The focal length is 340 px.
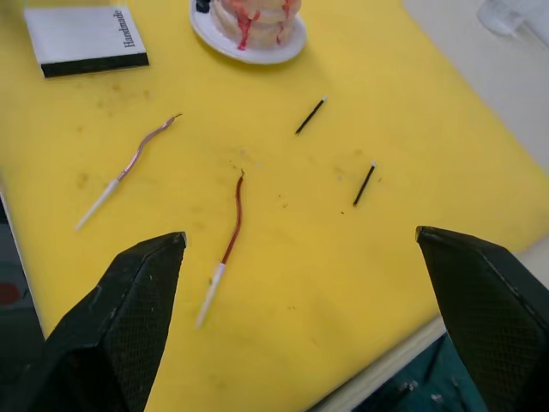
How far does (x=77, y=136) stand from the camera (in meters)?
0.25

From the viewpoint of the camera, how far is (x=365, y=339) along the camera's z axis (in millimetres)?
243

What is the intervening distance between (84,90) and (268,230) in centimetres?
18.7

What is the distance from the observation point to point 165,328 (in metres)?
0.08

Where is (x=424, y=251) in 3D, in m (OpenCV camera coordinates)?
(0.045, 0.015, 0.099)

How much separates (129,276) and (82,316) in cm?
1.1

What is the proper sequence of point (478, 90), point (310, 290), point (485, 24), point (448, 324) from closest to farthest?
point (448, 324) → point (310, 290) → point (478, 90) → point (485, 24)

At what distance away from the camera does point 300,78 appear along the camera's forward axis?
33.9 centimetres

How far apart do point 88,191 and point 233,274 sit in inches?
4.66

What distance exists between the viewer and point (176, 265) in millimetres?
92

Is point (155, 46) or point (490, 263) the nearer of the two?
point (490, 263)

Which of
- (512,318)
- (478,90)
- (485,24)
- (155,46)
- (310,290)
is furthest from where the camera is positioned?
(485,24)

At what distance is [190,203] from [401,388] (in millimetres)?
204

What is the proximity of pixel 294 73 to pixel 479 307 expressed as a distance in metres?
0.31

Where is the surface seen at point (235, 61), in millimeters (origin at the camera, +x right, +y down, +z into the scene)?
(-38, -138, 325)

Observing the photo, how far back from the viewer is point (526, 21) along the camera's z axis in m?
0.56

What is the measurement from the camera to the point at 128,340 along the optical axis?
0.06 m

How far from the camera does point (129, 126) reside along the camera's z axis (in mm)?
264

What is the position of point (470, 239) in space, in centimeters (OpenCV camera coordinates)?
(4.9, 0.9, 8.2)

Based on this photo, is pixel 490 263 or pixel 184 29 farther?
pixel 184 29

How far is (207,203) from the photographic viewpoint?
254 millimetres

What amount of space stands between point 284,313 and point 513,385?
0.593 feet

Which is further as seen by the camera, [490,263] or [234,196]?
[234,196]
